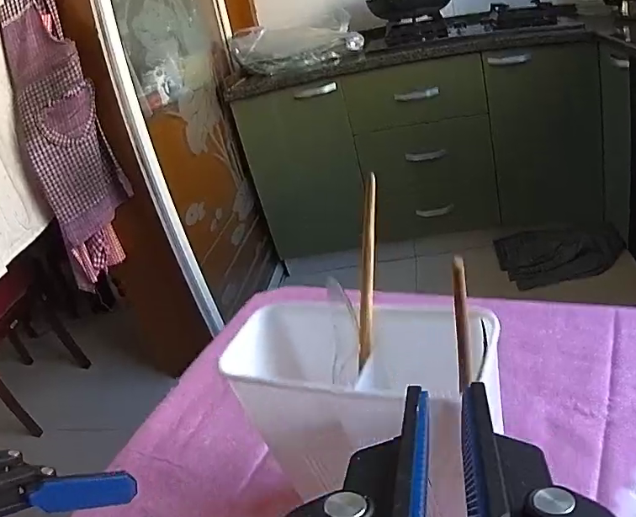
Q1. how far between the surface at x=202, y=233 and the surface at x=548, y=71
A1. Approx. 120.7 cm

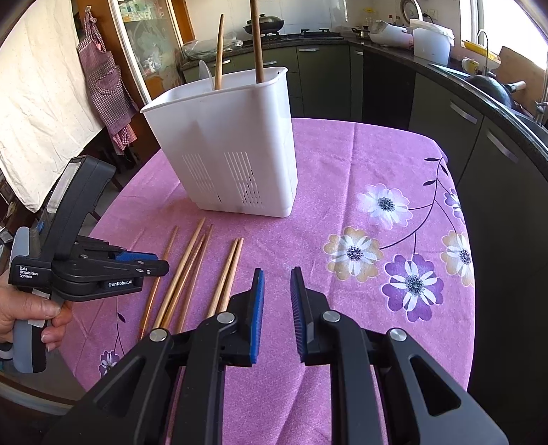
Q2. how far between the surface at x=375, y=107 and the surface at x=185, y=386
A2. Approx. 144.2 cm

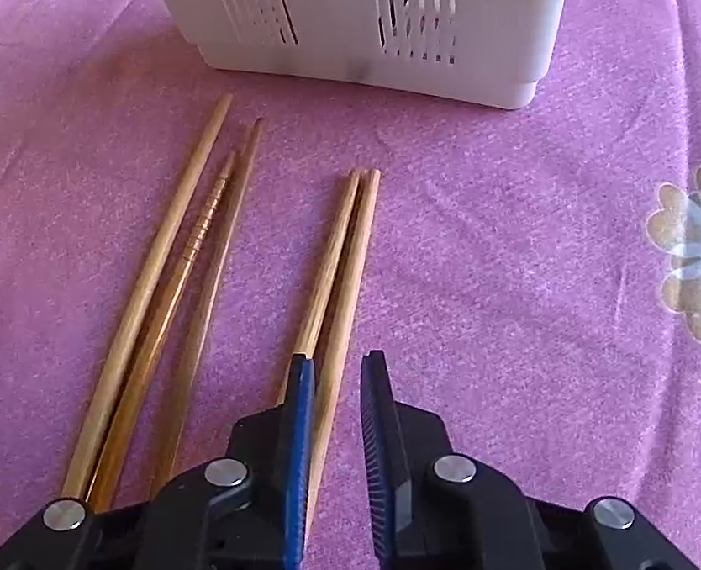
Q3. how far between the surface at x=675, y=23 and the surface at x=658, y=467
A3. Approx. 18.0 cm

